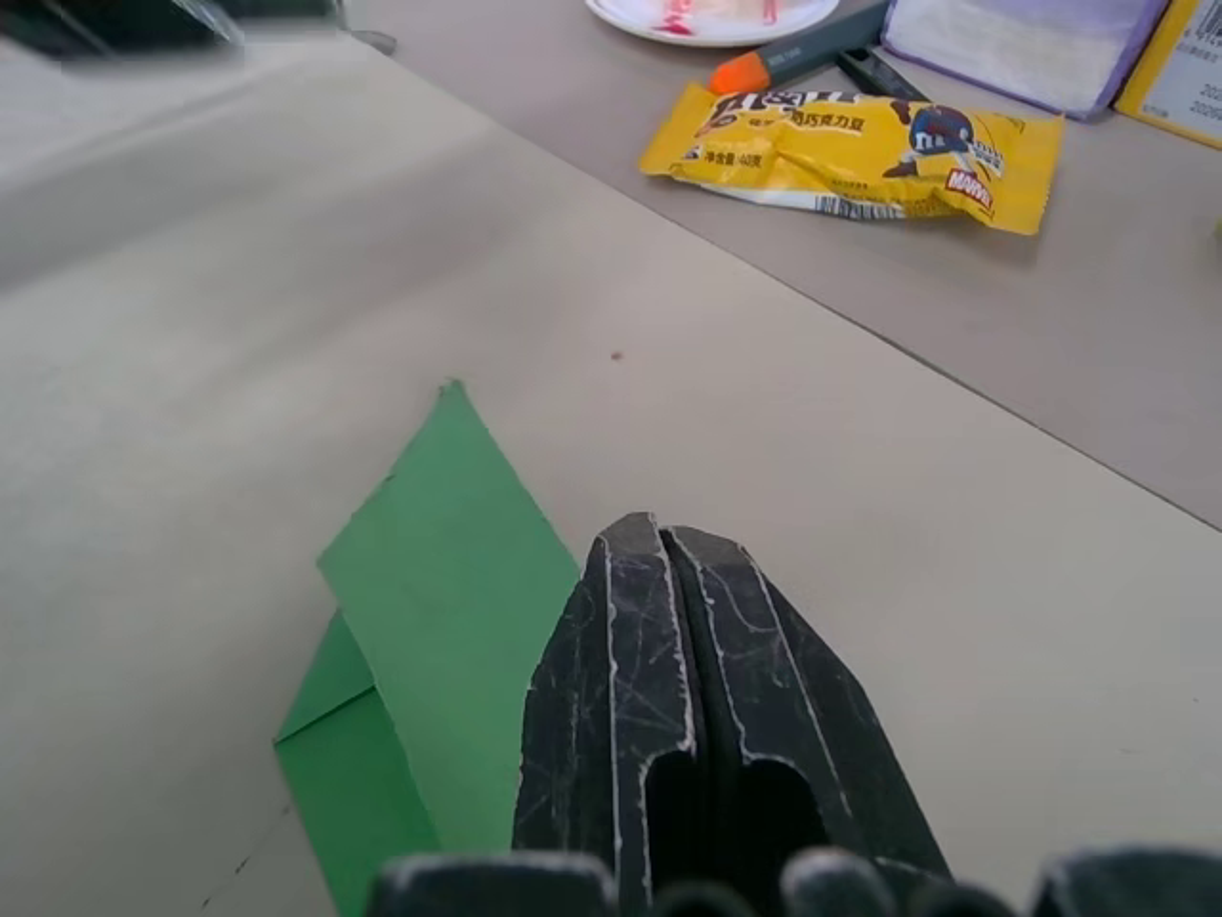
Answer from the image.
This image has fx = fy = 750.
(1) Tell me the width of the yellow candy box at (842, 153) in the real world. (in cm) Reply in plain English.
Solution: The breadth of the yellow candy box at (842, 153) is about 4.6 centimeters.
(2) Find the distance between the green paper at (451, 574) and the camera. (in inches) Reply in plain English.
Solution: In camera coordinates, the green paper at (451, 574) has a depth of 6.4 inches.
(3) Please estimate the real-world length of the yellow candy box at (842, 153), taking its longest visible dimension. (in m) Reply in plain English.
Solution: Physically, the yellow candy box at (842, 153) is about 0.143 meters in length.
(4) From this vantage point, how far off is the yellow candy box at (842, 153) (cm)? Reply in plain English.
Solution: The depth of the yellow candy box at (842, 153) is 25.9 centimeters.
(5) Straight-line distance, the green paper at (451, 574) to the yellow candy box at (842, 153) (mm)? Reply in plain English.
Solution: The green paper at (451, 574) and the yellow candy box at (842, 153) are 200 millimeters apart.
